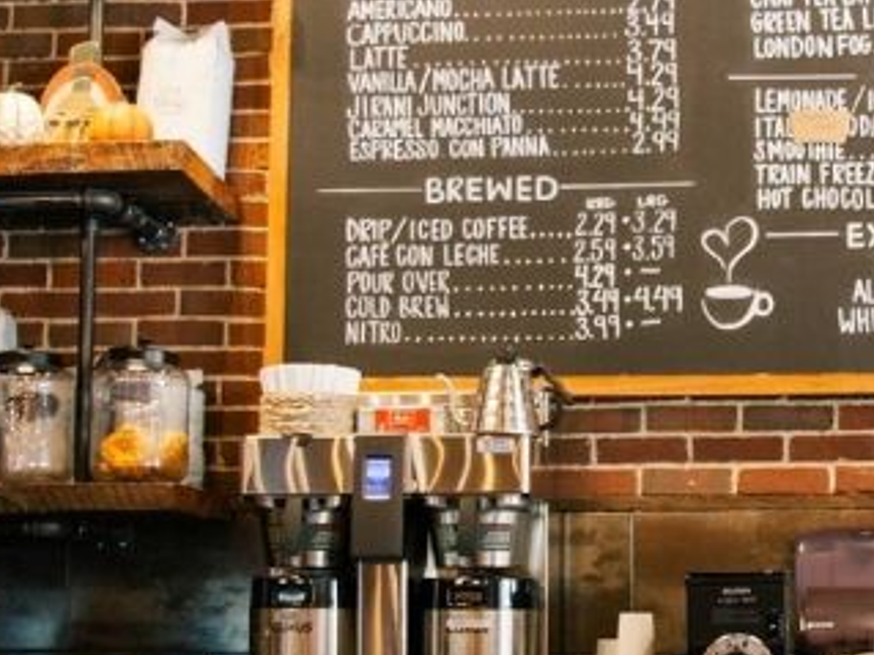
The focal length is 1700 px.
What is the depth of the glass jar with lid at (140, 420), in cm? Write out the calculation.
Endpoints: (141, 344), (141, 481)
Actual size ≈ 28.2 cm
Apparent size = 481 − 344 = 137 px
Depth = focal length × actual size ÷ apparent size = 1700 × 28.2 ÷ 137 = 349.9 cm
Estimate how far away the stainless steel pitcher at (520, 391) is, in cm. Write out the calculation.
Endpoints: (476, 396), (567, 396)
Actual size ≈ 17.8 cm
Apparent size = 567 − 476 = 91 px
Depth = focal length × actual size ÷ apparent size = 1700 × 17.8 ÷ 91 = 332.5 cm
